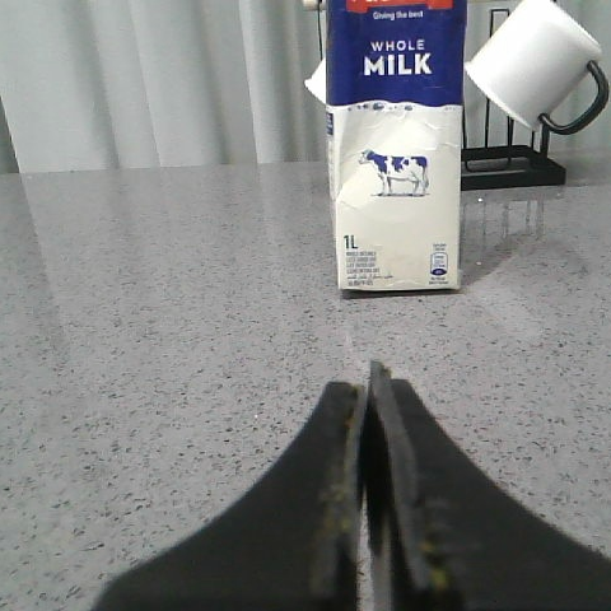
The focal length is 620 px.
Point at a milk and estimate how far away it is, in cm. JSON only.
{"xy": [396, 147], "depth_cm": 34.5}
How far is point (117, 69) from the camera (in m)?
0.740
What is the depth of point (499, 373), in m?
0.296
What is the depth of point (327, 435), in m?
0.094
